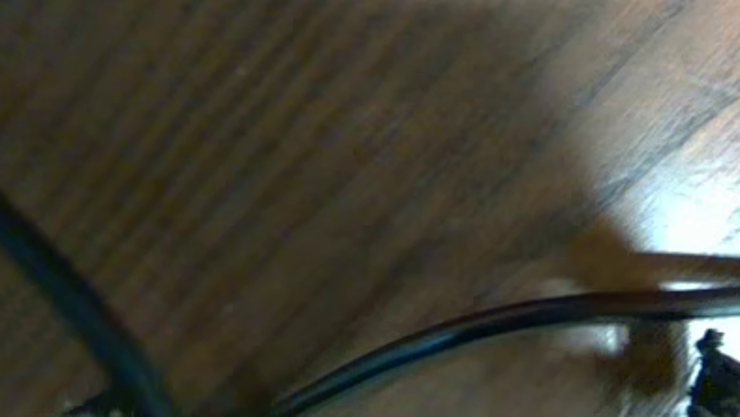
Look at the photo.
Query: Estimate the camera's range to the spot at pixel (727, 258). A rough figure will do. Don't use digits.
Result: nine centimetres
Query: i need the depth for the spot at pixel (616, 305)
A rough figure will do. Don't use digits.
Result: ten centimetres
Query: Give the depth of the spot at pixel (491, 346) relative to the camera. A rough figure will do. Don't use digits.
Result: ten centimetres
Query: Along the viewing direction, how far away is the spot at pixel (126, 23)? A rough figure will do. Don't use digits.
Result: nine centimetres
Query: How far apart are the spot at pixel (727, 258) and the spot at pixel (491, 346) in real space, point to point? A rough figure will do. Don't use digits.
Result: four centimetres
Query: what is distance of the spot at pixel (4, 365) to the camera
A rough figure will do. Don't use digits.
Result: ten centimetres
